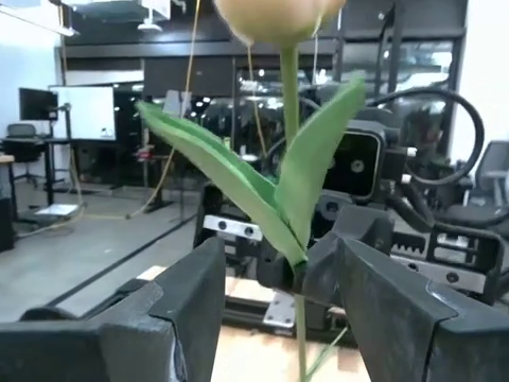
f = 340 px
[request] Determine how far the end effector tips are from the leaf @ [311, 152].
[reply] 3.4 centimetres
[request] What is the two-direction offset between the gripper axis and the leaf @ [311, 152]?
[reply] right by 1.0 centimetres / up by 3.0 centimetres
